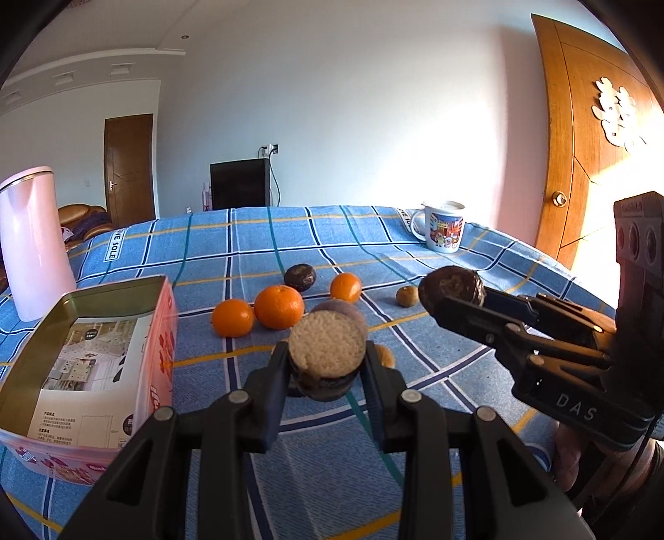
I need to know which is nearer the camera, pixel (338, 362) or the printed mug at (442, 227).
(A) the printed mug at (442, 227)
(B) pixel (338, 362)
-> (B)
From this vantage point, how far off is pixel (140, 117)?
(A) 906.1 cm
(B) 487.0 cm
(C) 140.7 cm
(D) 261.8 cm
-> (D)
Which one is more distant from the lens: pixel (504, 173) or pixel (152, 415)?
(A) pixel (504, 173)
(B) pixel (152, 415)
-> (A)
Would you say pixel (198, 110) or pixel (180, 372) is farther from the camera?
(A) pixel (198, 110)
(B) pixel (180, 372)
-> (A)
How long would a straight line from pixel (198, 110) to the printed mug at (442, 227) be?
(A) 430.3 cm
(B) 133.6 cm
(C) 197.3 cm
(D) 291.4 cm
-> (D)
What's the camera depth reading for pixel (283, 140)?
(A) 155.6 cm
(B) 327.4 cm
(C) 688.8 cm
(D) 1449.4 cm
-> (A)
